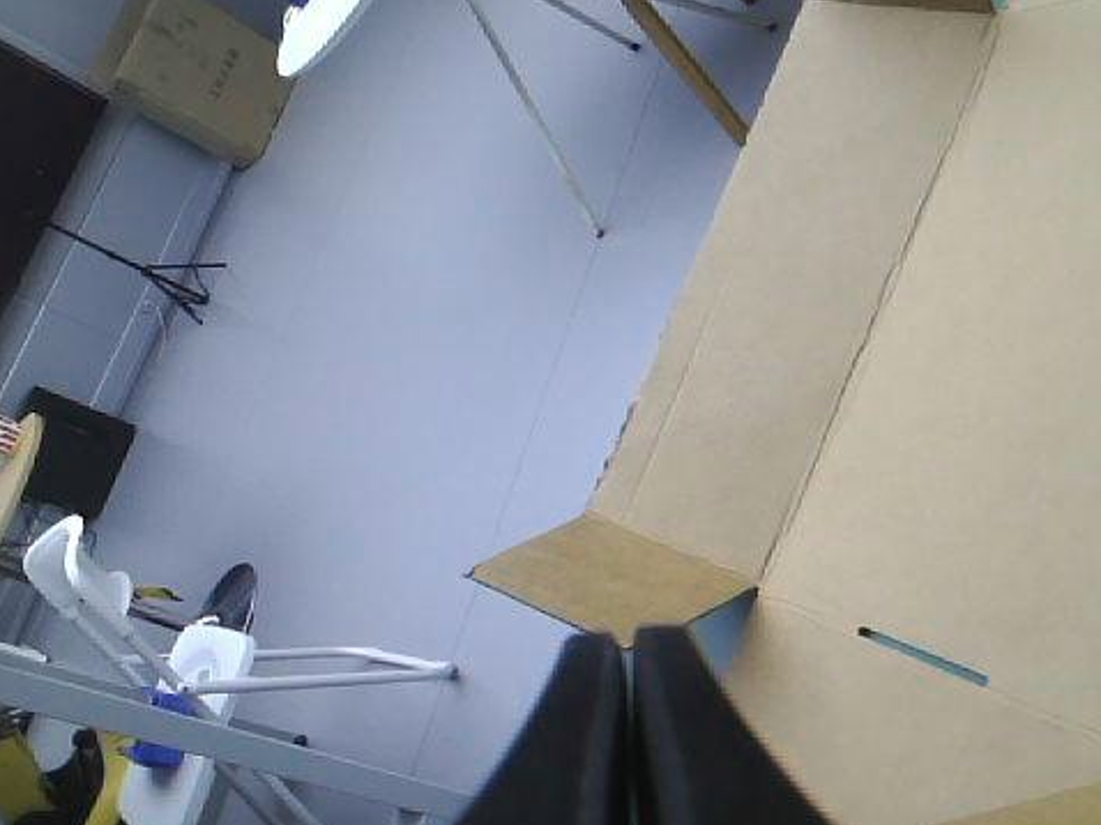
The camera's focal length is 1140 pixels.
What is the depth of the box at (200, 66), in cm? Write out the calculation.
Real size ~ 70.1 cm
Edge pixels: (166, 128), (229, 15)
Apparent size = sqrt((229 - 166)**2 + (128 - 15)**2) = 129 px
Depth = focal length * real size / apparent size = 1140 * 70.1 / 129 = 619.5 cm
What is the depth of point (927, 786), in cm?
38.4
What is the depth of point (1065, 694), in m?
0.360
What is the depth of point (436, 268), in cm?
345.9
